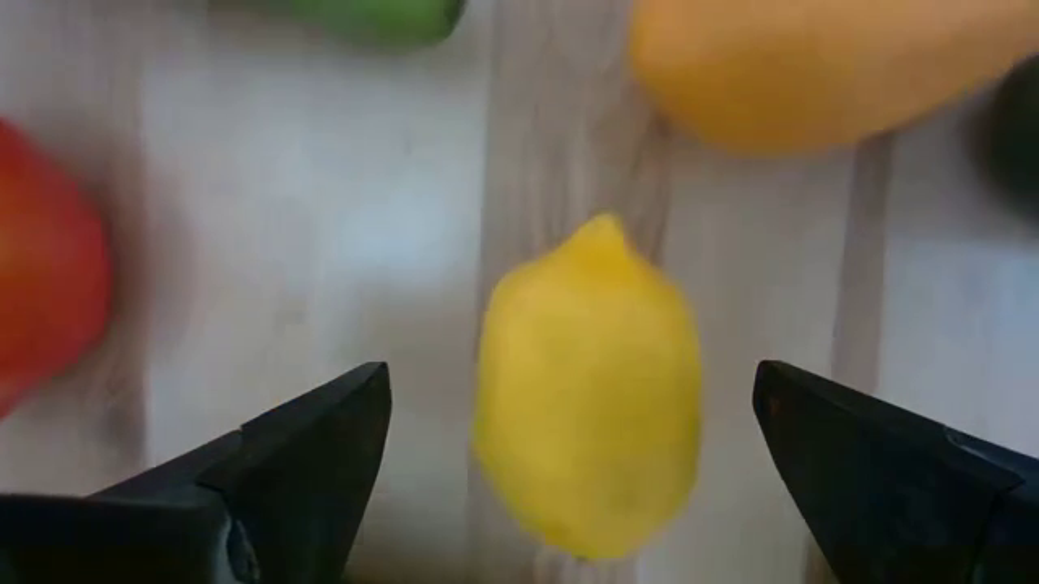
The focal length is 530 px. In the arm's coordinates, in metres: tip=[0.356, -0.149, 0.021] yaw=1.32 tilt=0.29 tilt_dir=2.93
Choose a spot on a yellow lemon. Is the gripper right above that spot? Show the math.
Yellow lemon: pixel (588, 390)
Going straight down, the gripper lands at: (573, 389)
Offset right in the image: about 0.003 m
Offset up in the image: about 0.001 m
Image right, in the arm's axes = (cos(yaw), sin(yaw)) = (cos(1.32), sin(1.32)) = (0.248, 0.969)
Image up, in the arm's axes = (-sin(yaw), cos(yaw)) = (-0.969, 0.248)
Move = offset right * image right + offset up * image up = 0.003 * (0.248, 0.969) + 0.001 * (-0.969, 0.248) = (0.000, 0.003) m
Goal = tip + move = (0.356, -0.149) + (0.000, 0.003) = (0.356, -0.146) m
Length of the move = sqrt(0.000^2 + 0.003^2) = 0.003 m
Lined up (within 0.02 m)? 0.003 < 0.02, so yes
